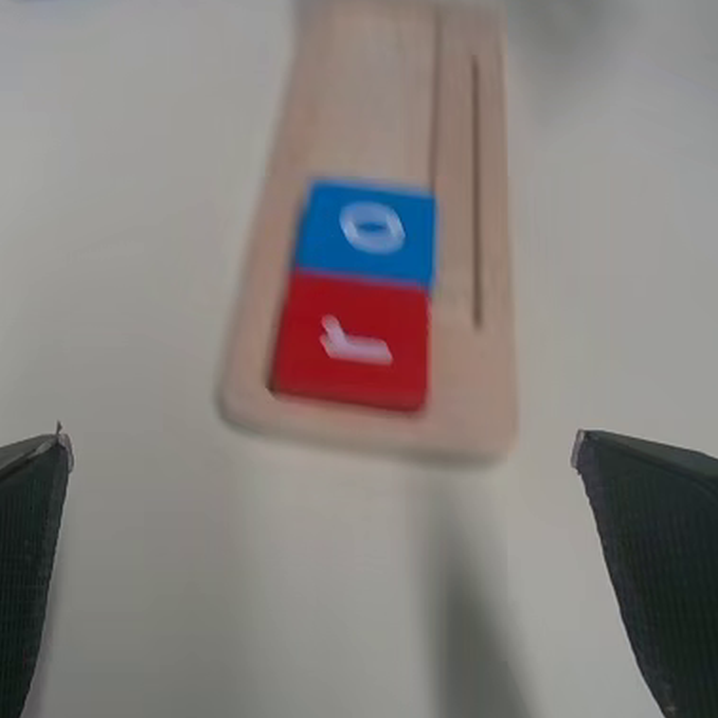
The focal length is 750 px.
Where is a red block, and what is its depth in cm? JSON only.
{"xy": [351, 345], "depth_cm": 14.7}
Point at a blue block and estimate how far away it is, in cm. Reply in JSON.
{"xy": [364, 228], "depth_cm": 16.4}
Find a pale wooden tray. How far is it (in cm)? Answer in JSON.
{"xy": [398, 80], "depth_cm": 20.9}
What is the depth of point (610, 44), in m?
0.230
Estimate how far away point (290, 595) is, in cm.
12.9
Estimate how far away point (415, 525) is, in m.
0.137
